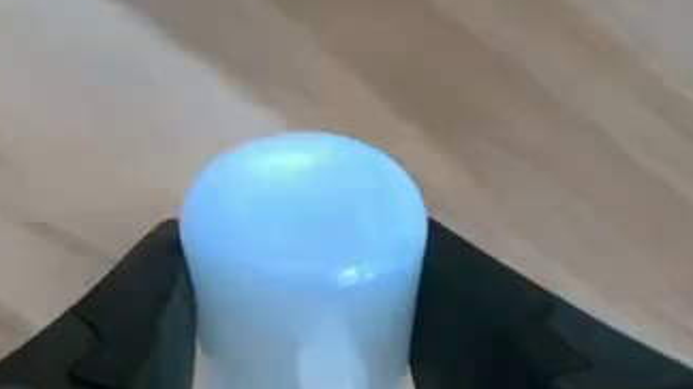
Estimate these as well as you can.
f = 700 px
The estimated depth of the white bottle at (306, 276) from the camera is 88 millimetres.
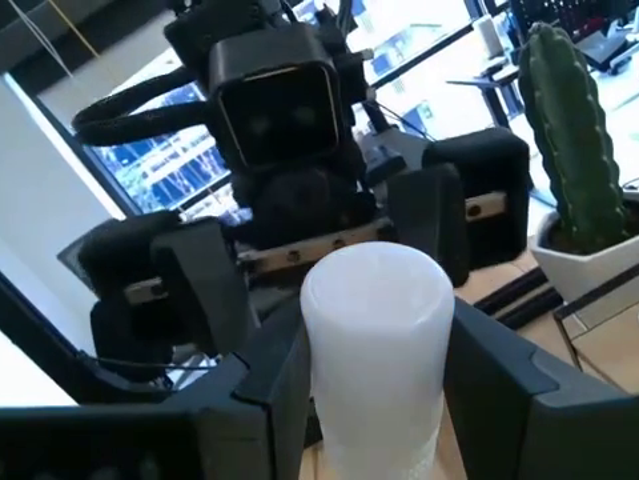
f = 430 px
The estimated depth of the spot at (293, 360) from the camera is 77 millimetres.
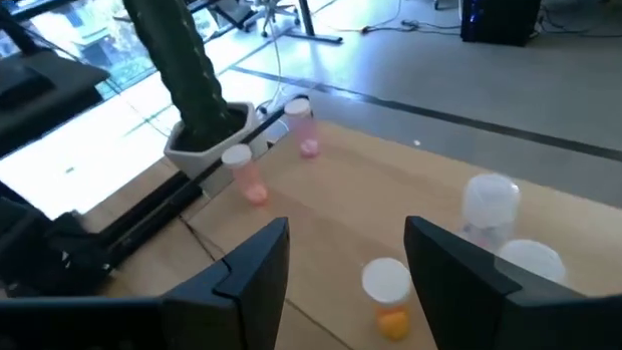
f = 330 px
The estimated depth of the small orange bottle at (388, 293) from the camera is 172 millimetres.
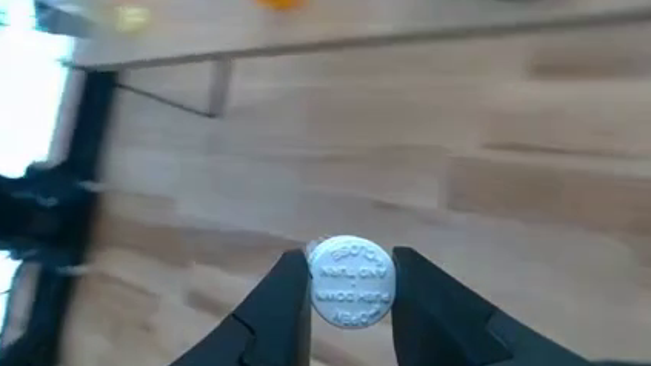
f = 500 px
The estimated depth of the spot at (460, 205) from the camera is 344 millimetres.
